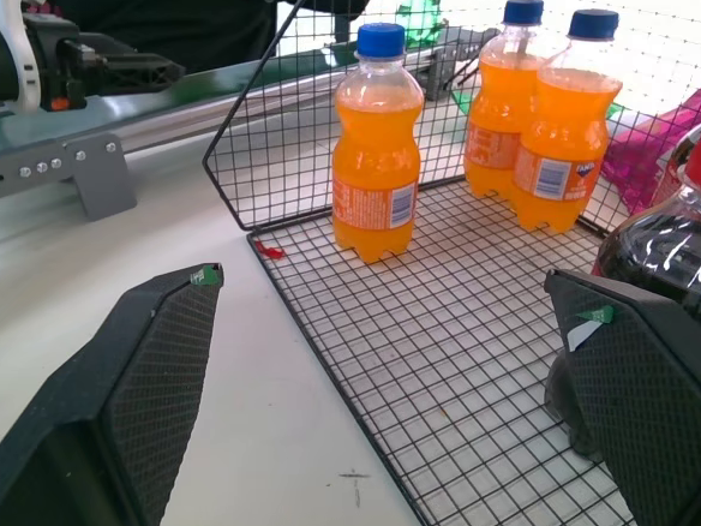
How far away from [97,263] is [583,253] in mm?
369

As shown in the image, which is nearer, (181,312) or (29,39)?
(181,312)

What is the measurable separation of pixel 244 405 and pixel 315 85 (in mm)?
345

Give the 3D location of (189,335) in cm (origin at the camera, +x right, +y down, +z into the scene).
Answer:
(-2.8, 1.3, 8.1)

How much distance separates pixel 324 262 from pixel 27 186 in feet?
0.758

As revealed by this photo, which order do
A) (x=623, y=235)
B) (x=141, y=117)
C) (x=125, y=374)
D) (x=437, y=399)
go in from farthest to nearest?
(x=141, y=117)
(x=437, y=399)
(x=623, y=235)
(x=125, y=374)

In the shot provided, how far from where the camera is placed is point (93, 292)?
326 millimetres

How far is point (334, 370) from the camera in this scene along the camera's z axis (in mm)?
272

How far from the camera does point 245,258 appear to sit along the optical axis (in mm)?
354

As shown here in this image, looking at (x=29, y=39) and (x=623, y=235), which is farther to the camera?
(x=29, y=39)

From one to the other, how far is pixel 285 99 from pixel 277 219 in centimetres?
15.8

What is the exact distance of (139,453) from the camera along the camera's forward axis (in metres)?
0.063

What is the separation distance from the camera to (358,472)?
0.735ft

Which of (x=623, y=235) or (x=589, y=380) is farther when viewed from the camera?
(x=623, y=235)

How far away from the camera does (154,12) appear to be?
64.4 cm

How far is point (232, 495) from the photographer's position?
0.705ft

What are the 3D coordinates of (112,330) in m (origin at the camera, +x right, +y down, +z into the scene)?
(-0.034, 0.010, 0.067)

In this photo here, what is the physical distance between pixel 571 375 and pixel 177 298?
75 millimetres

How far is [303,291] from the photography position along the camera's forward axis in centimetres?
32.6

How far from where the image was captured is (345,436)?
239 millimetres

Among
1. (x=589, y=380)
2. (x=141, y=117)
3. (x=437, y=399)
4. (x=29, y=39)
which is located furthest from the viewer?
(x=141, y=117)

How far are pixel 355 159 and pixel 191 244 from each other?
0.500 feet

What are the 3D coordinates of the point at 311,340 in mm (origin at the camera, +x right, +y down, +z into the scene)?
(-23, 46, 284)
